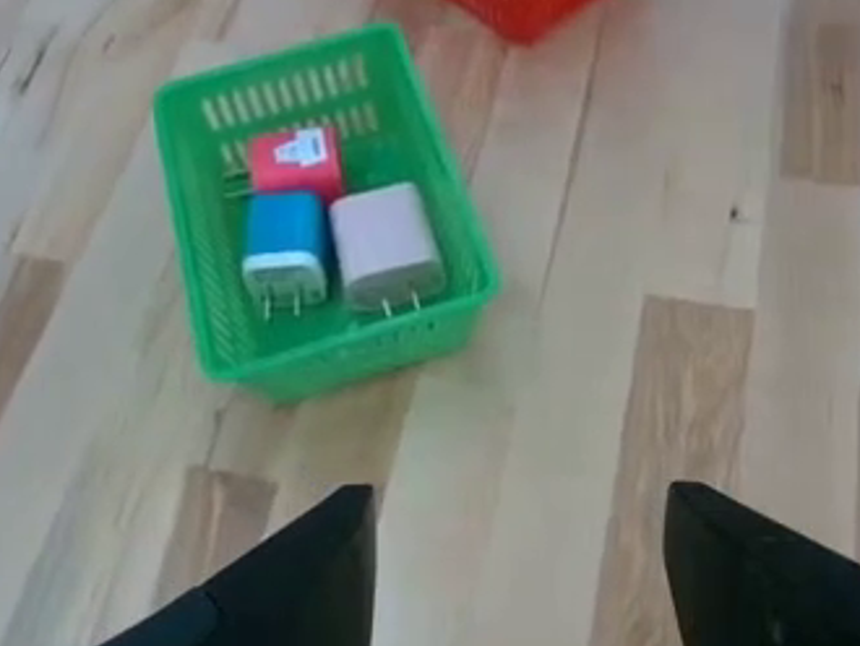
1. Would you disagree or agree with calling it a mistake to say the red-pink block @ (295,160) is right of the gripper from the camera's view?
Agree
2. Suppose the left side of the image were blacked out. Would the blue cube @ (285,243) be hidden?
Yes
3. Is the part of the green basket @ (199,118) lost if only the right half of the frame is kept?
Yes
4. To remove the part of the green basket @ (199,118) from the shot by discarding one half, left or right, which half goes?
Left
